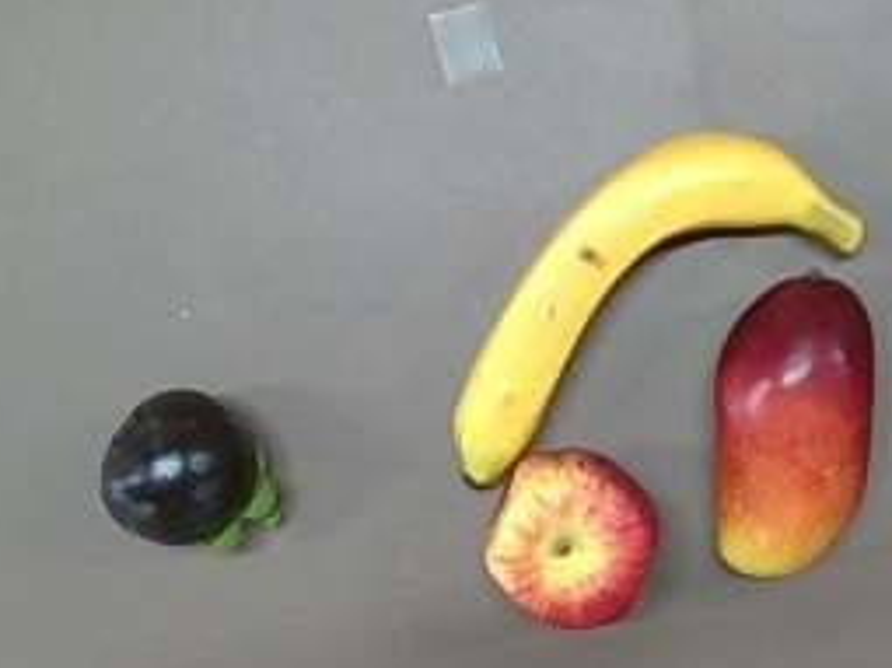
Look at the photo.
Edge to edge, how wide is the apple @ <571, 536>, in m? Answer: About 0.062m across.
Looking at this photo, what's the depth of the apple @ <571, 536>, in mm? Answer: 525mm or so.
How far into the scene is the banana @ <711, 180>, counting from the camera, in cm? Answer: 52.9cm from the camera.
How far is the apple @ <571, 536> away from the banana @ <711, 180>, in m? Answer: Approximately 0.149m.
